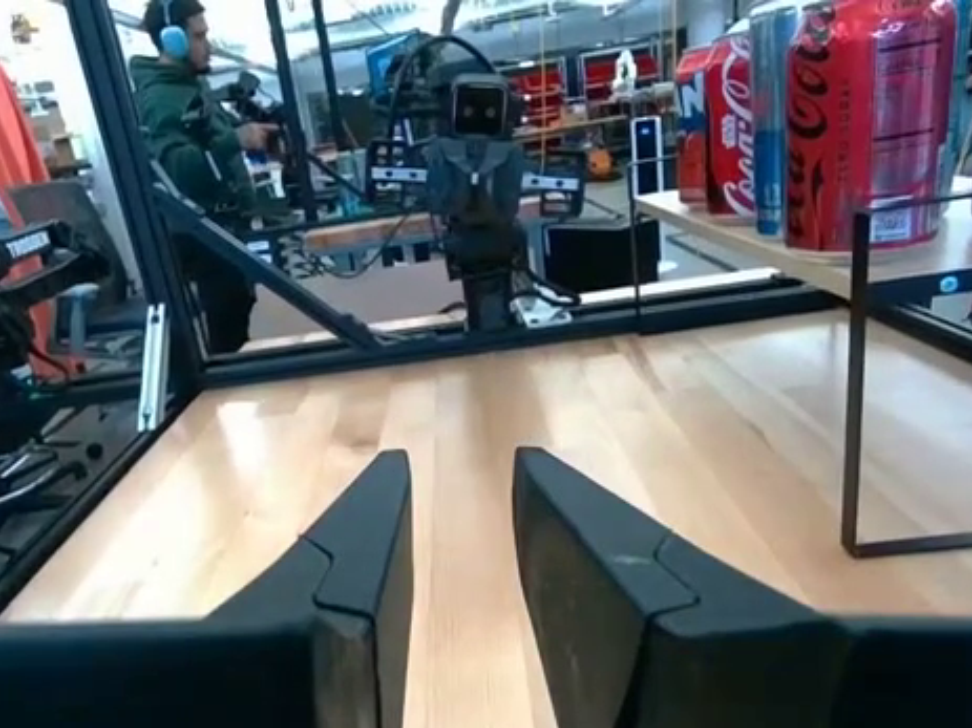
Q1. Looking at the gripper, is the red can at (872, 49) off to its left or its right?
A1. right

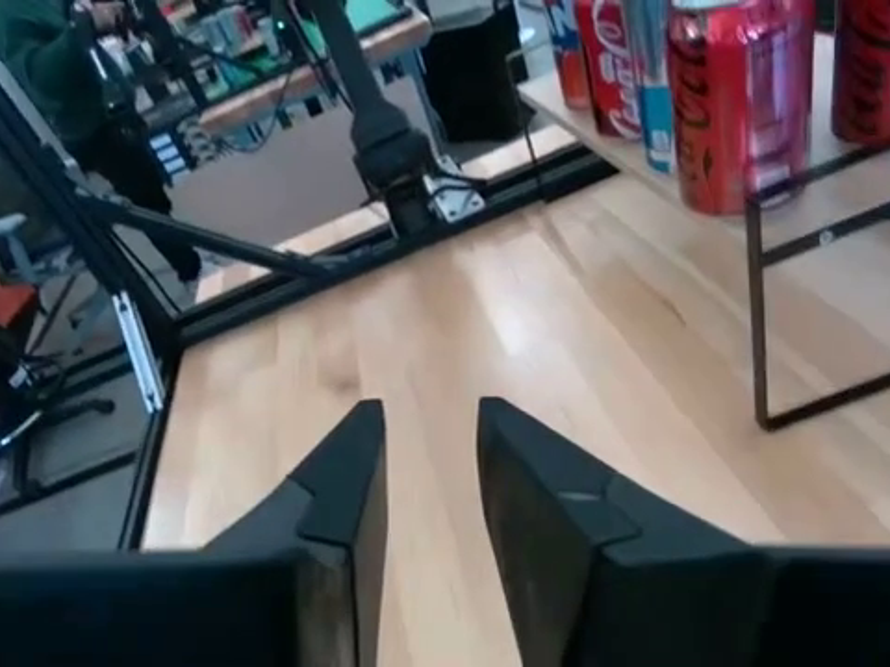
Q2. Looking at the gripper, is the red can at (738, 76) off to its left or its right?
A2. right

